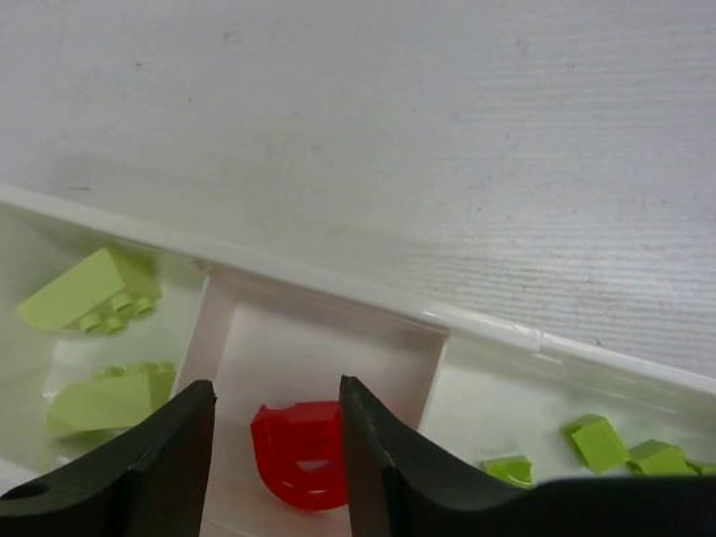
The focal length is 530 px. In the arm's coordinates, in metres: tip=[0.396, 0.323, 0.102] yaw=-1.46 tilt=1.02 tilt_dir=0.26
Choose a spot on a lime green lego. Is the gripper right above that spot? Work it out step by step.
Lime green lego: pixel (110, 288)
Spot straight below the gripper: (319, 389)
Gap right in the picture ≈ -0.074 m
Gap up in the picture ≈ 0.039 m
Picture right, in the arm's axes = (cos(yaw), sin(yaw)) = (cos(-1.46), sin(-1.46)) = (0.111, -0.994)
Picture up, in the arm's axes = (-sin(yaw), cos(yaw)) = (0.994, 0.111)
Move = gap right * picture right + gap up * picture up = -0.074 * (0.111, -0.994) + 0.039 * (0.994, 0.111) = (0.031, 0.078) m
Goal = tip + move = (0.396, 0.323) + (0.031, 0.078) = (0.427, 0.401) m
Distance to move = sqrt(0.031^2 + 0.078^2) = 0.084 m
Lined up (within 0.02 m)? 0.084 >= 0.02, so no
